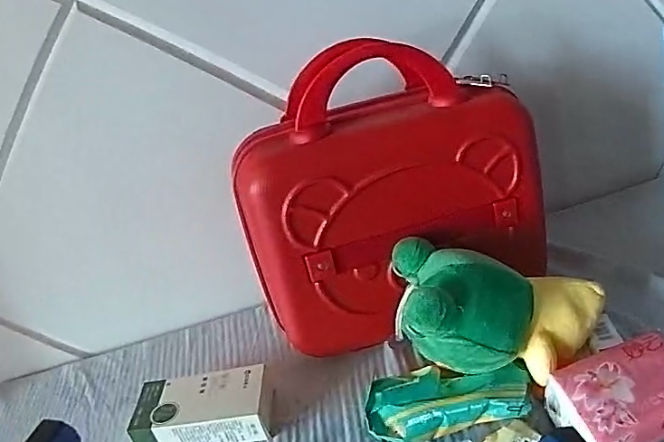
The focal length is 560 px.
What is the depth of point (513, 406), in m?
0.417
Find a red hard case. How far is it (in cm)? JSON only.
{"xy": [438, 161], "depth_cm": 47.4}
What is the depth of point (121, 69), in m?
0.569
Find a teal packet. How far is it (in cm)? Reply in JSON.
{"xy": [422, 406], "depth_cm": 43.4}
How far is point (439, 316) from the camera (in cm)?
40.1
